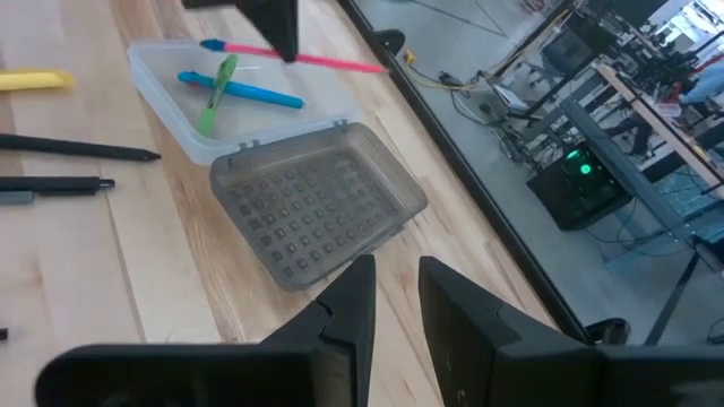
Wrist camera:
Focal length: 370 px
- If the yellow highlighter at <18, 79> is towed to the right on screen, is it being pulled toward the blue pen at <250, 92>?
- Yes.
- Which way, leftward or rightward in the camera's view, must the yellow highlighter at <18, 79> be slid to knock into the blue pen at <250, 92>?
- Rightward.
